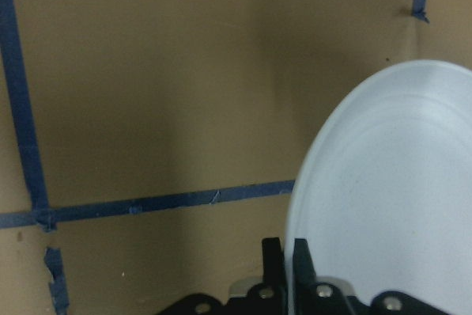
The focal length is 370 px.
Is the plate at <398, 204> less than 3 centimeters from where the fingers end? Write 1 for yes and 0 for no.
0

